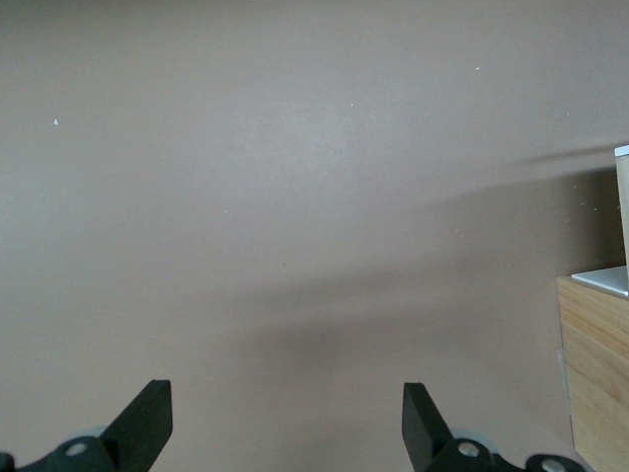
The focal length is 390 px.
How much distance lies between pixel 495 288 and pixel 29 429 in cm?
71.4

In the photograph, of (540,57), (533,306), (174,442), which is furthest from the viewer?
(174,442)

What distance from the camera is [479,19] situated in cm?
49.6

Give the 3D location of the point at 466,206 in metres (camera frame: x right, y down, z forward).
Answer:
(0.202, -0.040, 0.521)

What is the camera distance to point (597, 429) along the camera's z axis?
491 millimetres

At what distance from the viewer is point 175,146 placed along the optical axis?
0.527 metres

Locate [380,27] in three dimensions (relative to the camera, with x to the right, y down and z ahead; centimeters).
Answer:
(8.4, -26.6, 50.2)

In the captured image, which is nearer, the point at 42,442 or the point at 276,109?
the point at 276,109

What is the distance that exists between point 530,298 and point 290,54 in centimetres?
45.8

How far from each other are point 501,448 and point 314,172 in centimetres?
47.4

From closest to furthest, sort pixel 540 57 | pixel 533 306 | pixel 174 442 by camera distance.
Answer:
pixel 540 57, pixel 533 306, pixel 174 442

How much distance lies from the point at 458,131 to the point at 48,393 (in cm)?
69.5

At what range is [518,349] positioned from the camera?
54.0 centimetres

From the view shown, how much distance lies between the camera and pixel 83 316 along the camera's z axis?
56.0 centimetres

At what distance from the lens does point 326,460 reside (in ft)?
1.866

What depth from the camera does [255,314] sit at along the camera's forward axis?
21.61 inches

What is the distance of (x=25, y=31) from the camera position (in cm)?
51.8

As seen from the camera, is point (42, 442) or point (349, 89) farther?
point (42, 442)

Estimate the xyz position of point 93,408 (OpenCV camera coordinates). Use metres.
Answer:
(-0.329, 0.257, 0.576)

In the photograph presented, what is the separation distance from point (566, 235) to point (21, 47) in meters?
0.768

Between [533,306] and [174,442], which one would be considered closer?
[533,306]

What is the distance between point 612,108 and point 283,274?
478mm

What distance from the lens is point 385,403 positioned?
1.823ft
